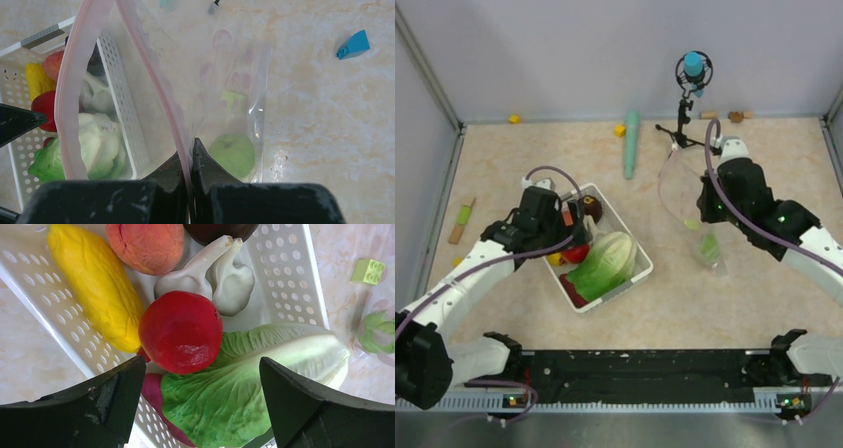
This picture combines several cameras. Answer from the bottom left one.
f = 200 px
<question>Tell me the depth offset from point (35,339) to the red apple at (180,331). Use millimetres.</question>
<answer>Looks like -45 millimetres.</answer>
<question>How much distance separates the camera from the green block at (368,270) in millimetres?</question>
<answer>Somewhere near 296 millimetres.</answer>
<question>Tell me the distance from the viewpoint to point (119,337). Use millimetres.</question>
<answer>Its depth is about 179 millimetres.</answer>
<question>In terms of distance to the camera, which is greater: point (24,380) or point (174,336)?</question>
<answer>It would be point (24,380).</answer>
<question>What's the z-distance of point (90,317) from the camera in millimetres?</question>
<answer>It's about 171 millimetres away.</answer>
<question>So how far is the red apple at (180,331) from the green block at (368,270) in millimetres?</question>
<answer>They're about 315 millimetres apart.</answer>
